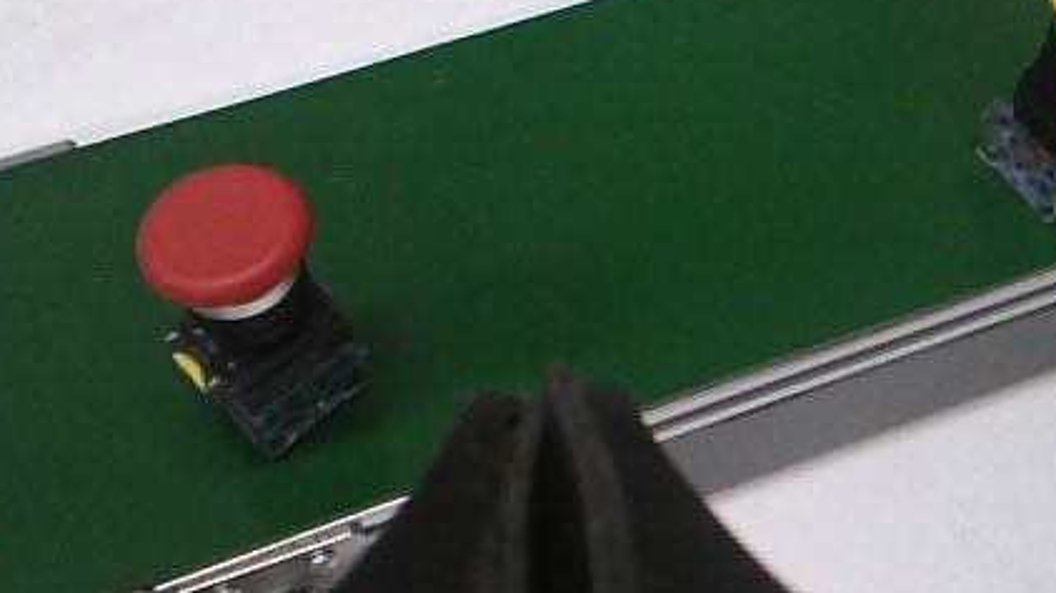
The camera sees the matte green conveyor belt at a depth of 37 cm.
The estimated width of the button at 223,236 is 4 cm.
A straight line from the matte green conveyor belt at 669,186 to the button at 223,236 would be 14 cm long.
